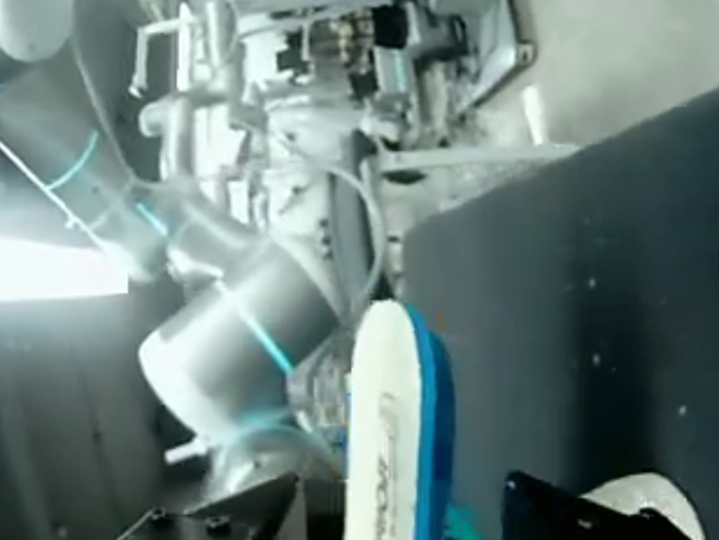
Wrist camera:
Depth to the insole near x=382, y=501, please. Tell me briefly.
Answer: In camera coordinates, the insole near x=382, y=501 has a depth of 0.127 metres.
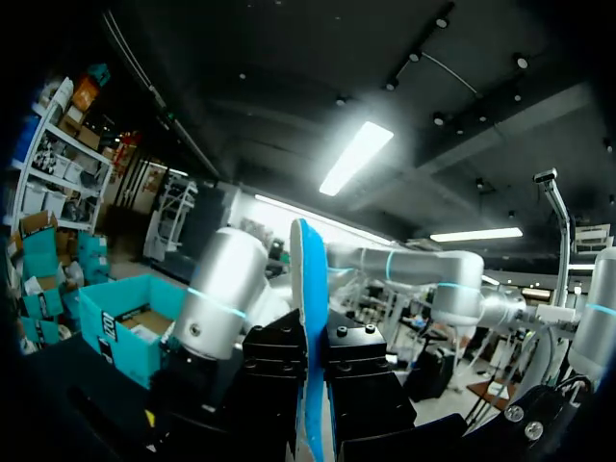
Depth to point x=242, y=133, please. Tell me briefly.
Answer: In camera coordinates, point x=242, y=133 has a depth of 2.915 metres.
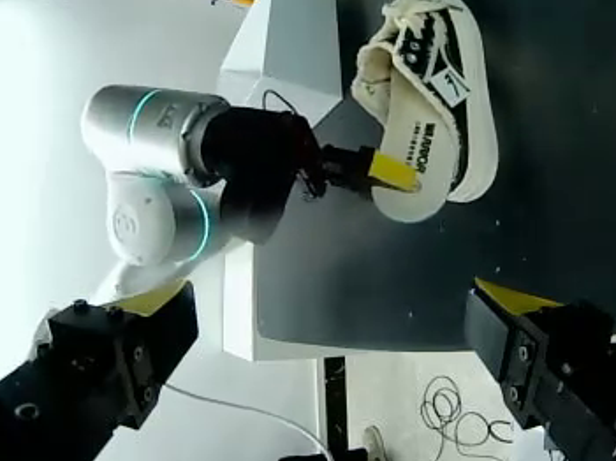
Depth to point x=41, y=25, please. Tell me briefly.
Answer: In camera coordinates, point x=41, y=25 has a depth of 1.330 metres.
